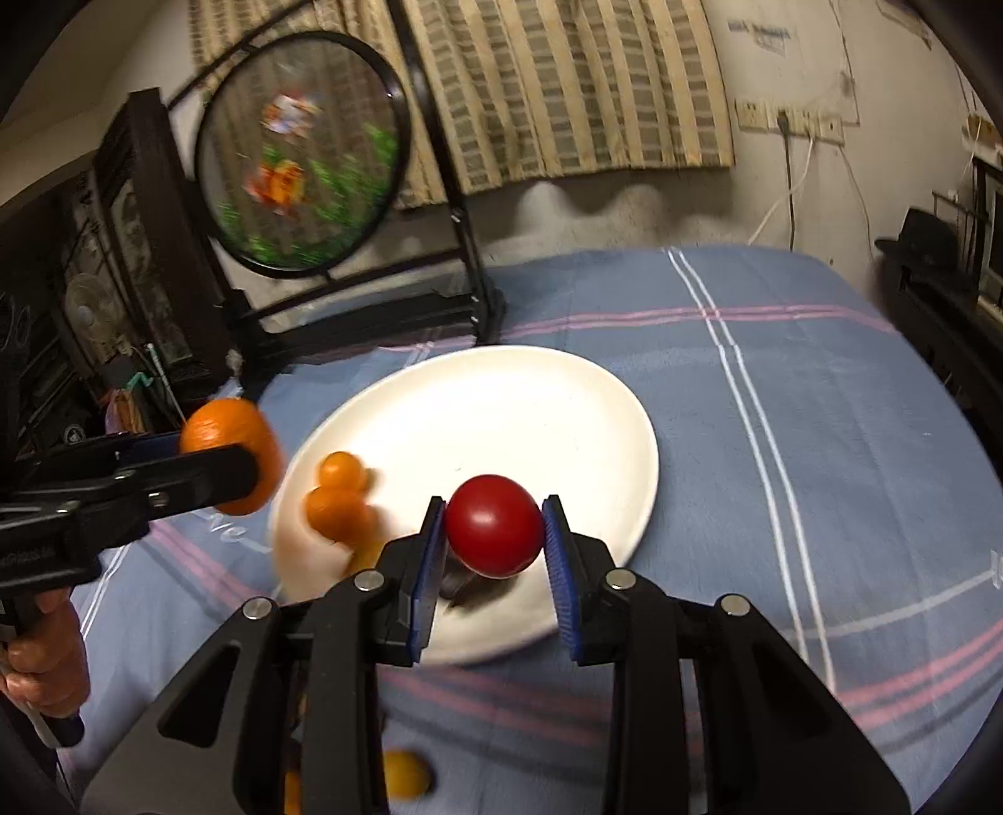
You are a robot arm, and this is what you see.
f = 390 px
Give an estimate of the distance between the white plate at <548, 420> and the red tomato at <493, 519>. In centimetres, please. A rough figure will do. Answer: 17 cm.
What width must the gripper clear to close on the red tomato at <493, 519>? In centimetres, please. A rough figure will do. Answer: 3 cm.
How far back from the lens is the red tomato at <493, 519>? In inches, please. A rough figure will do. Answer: 4 in.
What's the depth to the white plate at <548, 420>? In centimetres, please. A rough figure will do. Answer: 27 cm.
